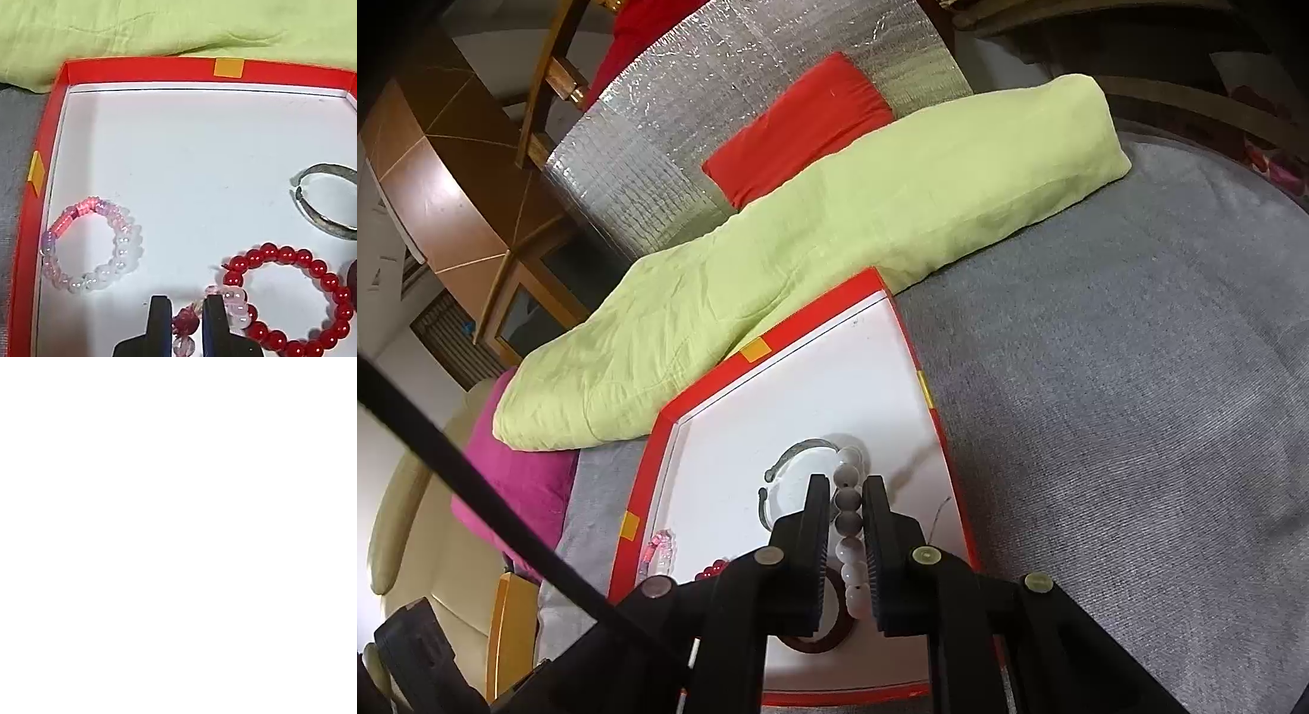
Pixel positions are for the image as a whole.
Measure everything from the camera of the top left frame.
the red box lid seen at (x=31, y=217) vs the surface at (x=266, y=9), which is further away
the surface at (x=266, y=9)

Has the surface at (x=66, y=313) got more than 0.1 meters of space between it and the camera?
yes

